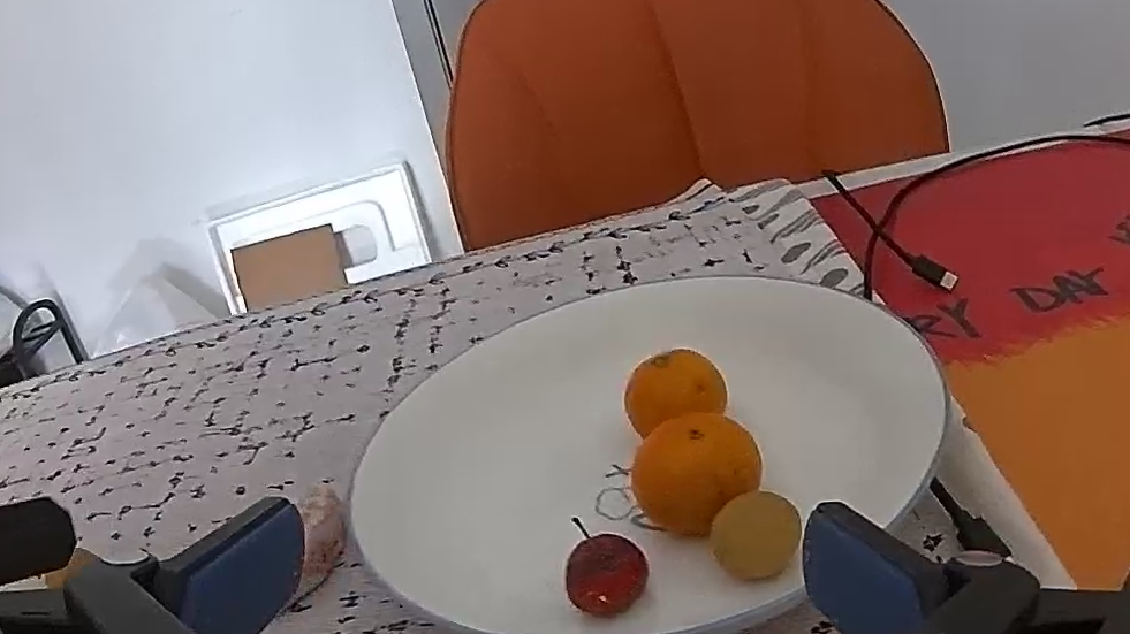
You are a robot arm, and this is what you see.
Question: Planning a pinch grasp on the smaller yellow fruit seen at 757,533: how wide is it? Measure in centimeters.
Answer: 2.8

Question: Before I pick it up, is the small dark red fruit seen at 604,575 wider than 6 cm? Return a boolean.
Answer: False

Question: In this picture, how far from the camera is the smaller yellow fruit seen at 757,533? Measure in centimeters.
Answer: 24.2

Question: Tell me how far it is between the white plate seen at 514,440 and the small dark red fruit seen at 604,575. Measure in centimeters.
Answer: 10.3

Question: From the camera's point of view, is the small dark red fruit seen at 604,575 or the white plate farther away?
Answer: white plate

